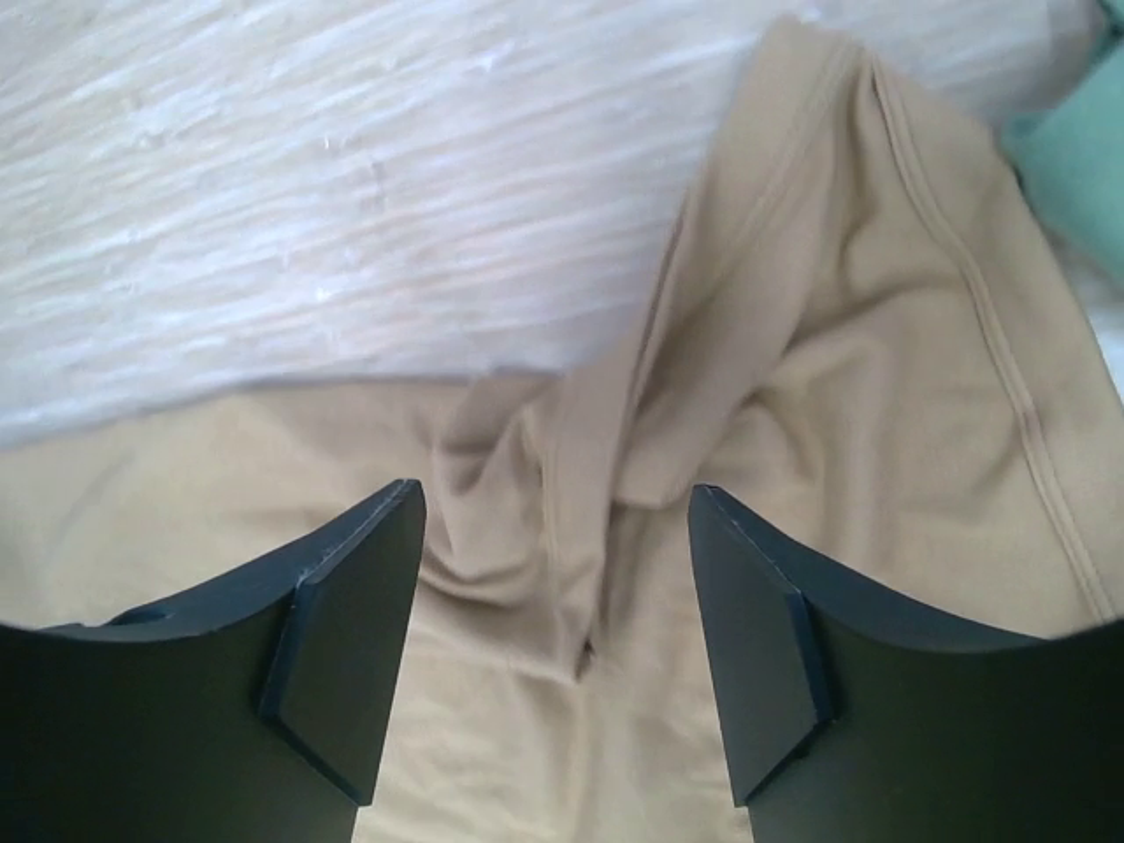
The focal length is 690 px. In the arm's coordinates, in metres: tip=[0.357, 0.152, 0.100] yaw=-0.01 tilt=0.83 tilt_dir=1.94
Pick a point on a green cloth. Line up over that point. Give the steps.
Green cloth: pixel (1063, 150)
Going straight down, the gripper lands at: (640, 455)
Error right in the image: about 0.099 m
Error up in the image: about 0.076 m
Image right, in the arm's axes = (cos(yaw), sin(yaw)) = (cos(-0.01), sin(-0.01)) = (1.000, -0.010)
Image up, in the arm's axes = (-sin(yaw), cos(yaw)) = (0.010, 1.000)
Move = error right * image right + error up * image up = 0.099 * (1.000, -0.010) + 0.076 * (0.010, 1.000) = (0.100, 0.075) m
Target = tip + move = (0.357, 0.152) + (0.100, 0.075) = (0.457, 0.227) m
Distance to move = sqrt(0.100^2 + 0.075^2) = 0.125 m
Lined up before moving (within 0.02 m)? 0.125 >= 0.02, so no
